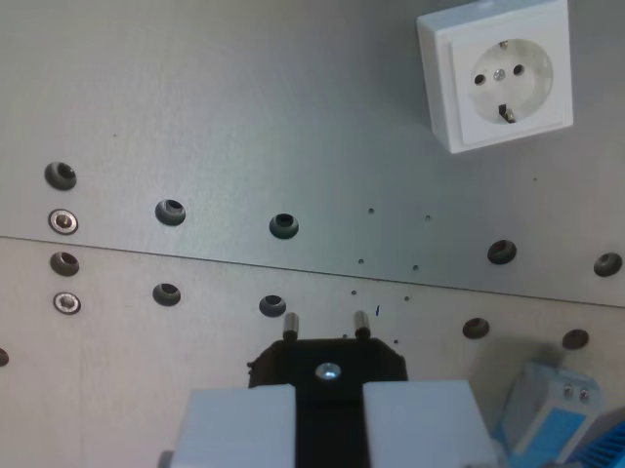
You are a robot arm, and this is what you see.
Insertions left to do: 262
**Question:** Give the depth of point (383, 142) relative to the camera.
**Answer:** 34.6 cm.

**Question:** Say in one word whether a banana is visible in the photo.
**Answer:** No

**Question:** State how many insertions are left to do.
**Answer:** 262 insertions

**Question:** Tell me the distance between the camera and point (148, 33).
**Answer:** 31.9 cm.

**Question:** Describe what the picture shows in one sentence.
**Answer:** A gripper with pale jaws and two metal pins hangs over a grey metal surface with drilled holes, with a white power socket at the upper right and a blue and grey object at the lower right.

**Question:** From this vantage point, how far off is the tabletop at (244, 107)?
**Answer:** 33.6 cm.

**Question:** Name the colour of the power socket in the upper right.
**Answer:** White

